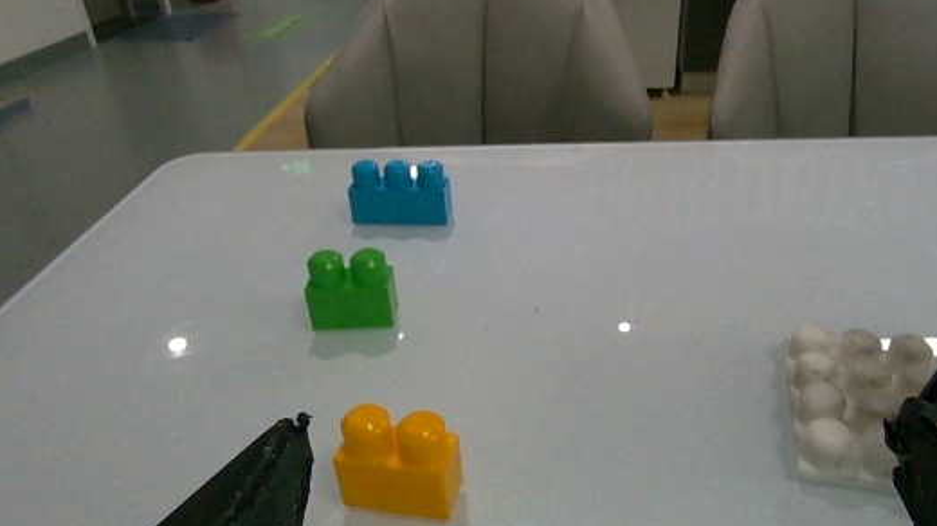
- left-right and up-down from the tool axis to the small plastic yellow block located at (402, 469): left by 70 mm, down by 221 mm
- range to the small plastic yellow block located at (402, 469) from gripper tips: 305 mm
